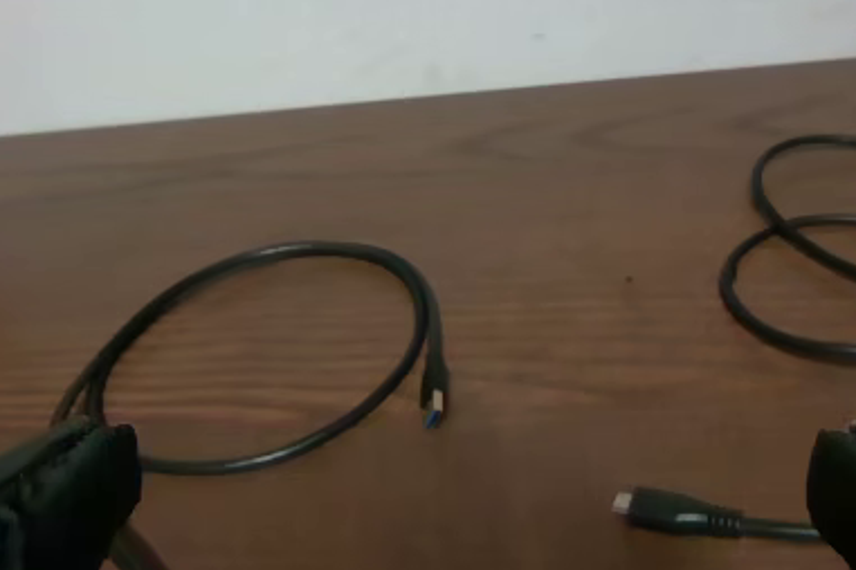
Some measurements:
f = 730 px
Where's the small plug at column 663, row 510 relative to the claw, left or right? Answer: right
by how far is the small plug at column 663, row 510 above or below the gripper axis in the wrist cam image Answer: down by 5.9 in
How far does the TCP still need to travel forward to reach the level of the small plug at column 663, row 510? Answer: 4.8 in
